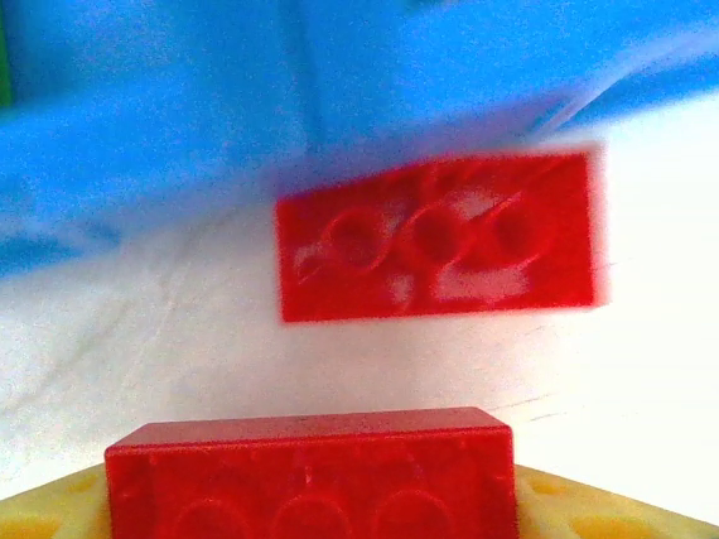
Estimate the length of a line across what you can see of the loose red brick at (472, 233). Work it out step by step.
True size ≈ 6.2 cm
Edges: (276, 245), (592, 227)
Apparent size = √((592 − 276)² + (245 − 227)²) = 317 px
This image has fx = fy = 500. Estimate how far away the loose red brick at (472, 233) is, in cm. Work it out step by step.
Distance from the camera = focal length × true size ÷ apparent size = 500 × 6.2 ÷ 317 = 9.8 cm
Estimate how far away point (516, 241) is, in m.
0.097
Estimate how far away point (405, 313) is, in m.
0.099
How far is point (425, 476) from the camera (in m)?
0.076
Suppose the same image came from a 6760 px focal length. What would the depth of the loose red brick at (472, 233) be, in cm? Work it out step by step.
Distance from the camera = focal length × true size ÷ apparent size = 6760 × 6.2 ÷ 317 = 132.2 cm
